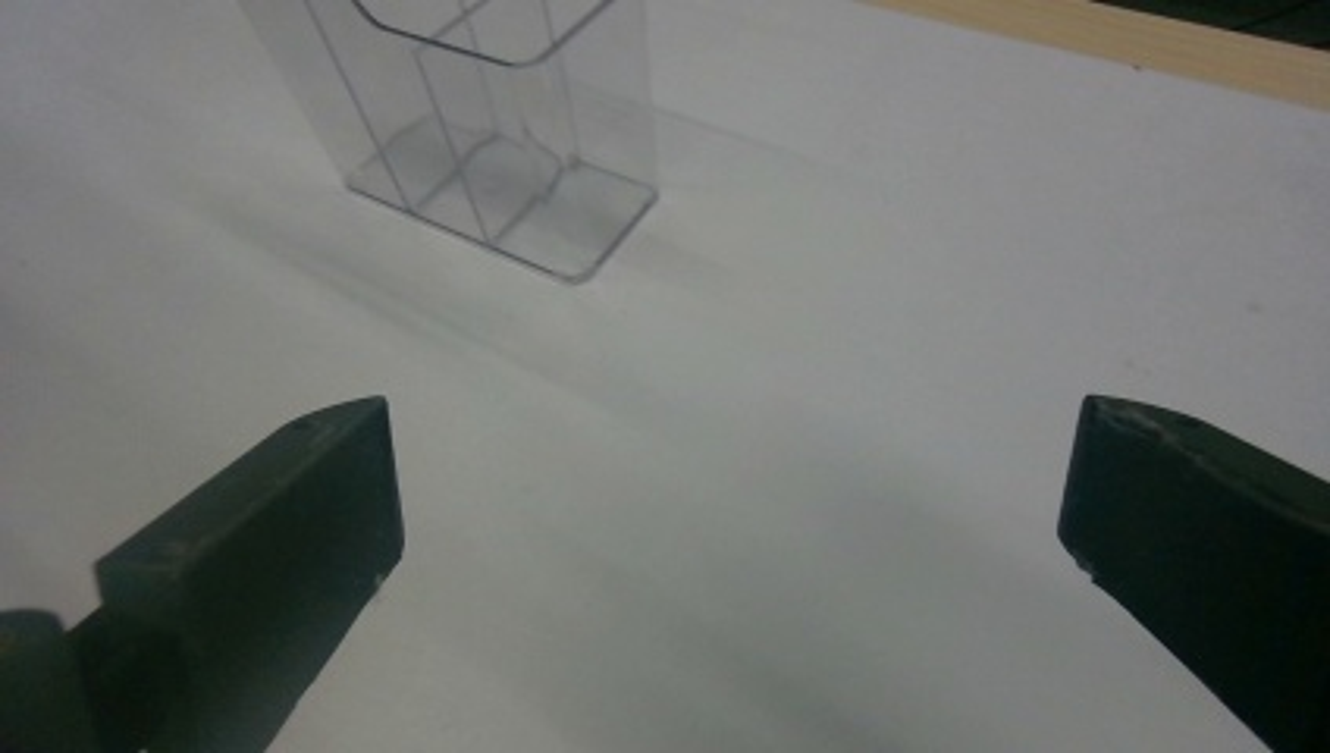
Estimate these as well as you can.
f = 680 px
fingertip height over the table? The fingertips are 8.8 cm off the table.
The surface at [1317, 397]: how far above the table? Relative to the table, the height of the surface at [1317, 397] is 0.0 cm.
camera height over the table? The lens's height over the table is 18.5 cm.
